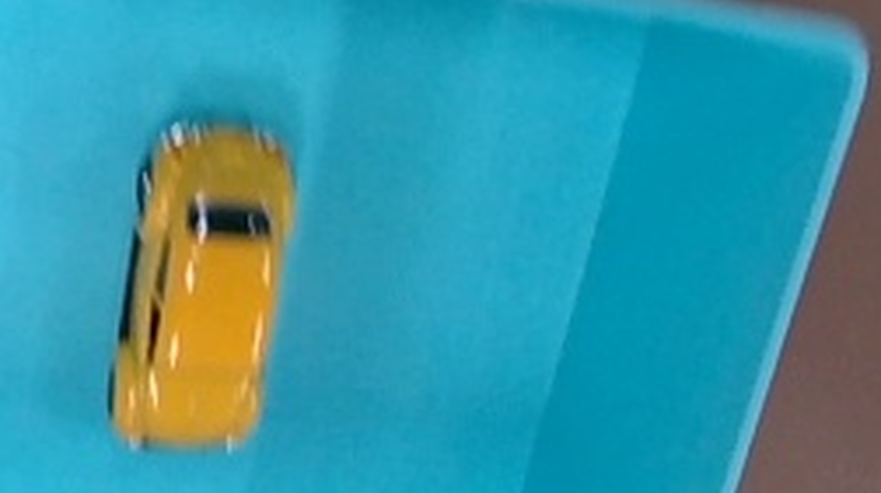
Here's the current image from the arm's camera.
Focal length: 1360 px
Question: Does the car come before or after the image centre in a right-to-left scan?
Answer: After.

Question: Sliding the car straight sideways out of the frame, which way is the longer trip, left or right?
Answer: Right.

